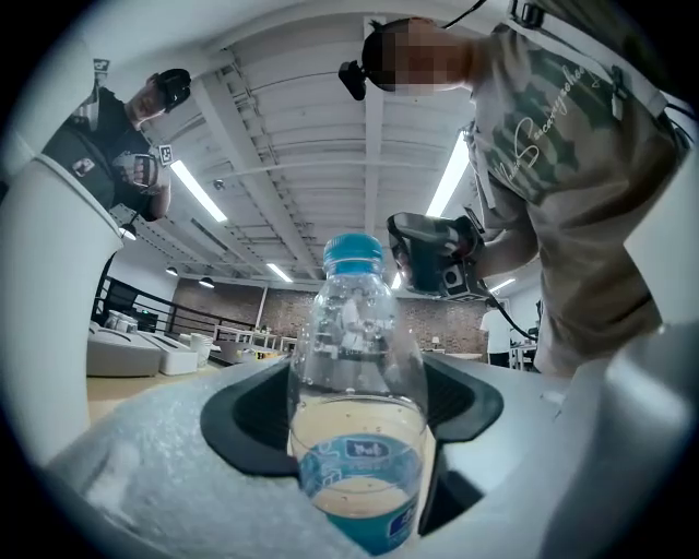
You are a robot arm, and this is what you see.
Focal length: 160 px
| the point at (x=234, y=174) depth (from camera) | 162.8 cm |
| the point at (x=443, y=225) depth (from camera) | 20.9 cm |
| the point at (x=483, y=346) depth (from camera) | 453.0 cm |
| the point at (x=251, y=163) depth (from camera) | 170.4 cm |
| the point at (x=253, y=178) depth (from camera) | 182.0 cm |
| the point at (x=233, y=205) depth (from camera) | 274.2 cm |
